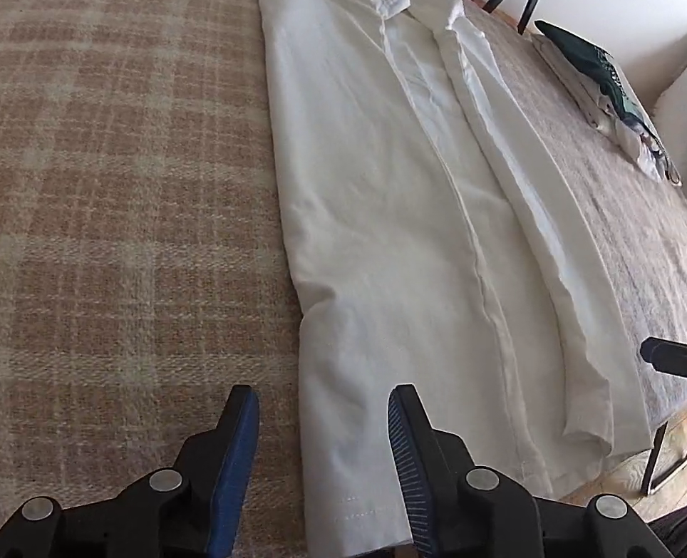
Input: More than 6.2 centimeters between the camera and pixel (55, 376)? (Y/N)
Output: Y
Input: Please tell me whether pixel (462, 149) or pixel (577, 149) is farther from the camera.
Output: That's pixel (577, 149).
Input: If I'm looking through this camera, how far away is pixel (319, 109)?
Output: 20.9 centimeters from the camera.
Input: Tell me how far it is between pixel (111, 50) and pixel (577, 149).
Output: The distance is about 42.3 centimeters.
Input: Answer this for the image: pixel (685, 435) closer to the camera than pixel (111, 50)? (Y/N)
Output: N
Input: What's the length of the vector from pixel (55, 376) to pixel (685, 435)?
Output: roughly 164.5 centimeters
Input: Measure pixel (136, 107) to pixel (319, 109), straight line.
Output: Just about 9.0 centimeters.
